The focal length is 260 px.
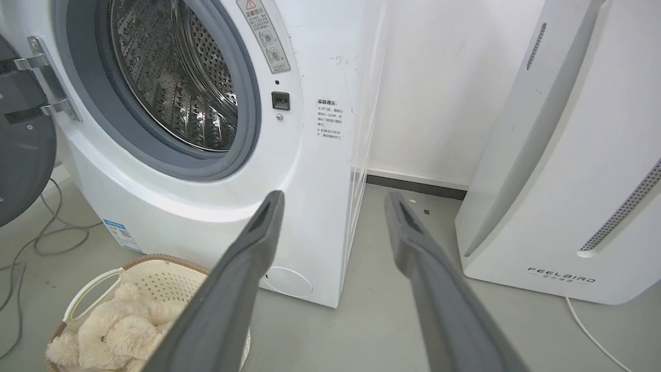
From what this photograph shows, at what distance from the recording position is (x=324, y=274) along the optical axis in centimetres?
49.7

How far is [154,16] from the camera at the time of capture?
0.509 m

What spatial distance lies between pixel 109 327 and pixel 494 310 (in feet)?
2.528

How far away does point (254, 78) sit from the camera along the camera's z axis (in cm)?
31.9

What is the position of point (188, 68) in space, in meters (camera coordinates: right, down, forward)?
(-0.334, -0.275, 0.603)

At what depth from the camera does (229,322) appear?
6.0 cm

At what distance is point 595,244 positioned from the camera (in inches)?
18.99

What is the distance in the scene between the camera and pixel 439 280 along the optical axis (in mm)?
72

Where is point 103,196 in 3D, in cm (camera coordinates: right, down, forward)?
(-49.2, 2.8, 54.5)

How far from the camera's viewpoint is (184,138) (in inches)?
21.14

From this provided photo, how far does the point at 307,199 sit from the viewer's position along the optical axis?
38.5 centimetres

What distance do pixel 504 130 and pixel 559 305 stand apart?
456 millimetres

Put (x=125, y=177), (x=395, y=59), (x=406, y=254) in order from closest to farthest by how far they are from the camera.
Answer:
(x=406, y=254) → (x=125, y=177) → (x=395, y=59)

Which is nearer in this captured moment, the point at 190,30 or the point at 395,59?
the point at 190,30

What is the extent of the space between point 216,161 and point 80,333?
33.4 cm

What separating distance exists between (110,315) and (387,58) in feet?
2.714

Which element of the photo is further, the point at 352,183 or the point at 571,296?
the point at 571,296

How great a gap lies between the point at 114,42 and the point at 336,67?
0.444m

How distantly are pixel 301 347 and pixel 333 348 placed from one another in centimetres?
6.7

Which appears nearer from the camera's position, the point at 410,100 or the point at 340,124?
the point at 340,124

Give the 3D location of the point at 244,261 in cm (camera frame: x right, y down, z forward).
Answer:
(-2.5, 2.3, 7.5)

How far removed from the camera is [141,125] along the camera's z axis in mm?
498

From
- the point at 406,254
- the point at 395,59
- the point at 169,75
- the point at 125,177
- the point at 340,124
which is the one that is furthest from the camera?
the point at 395,59
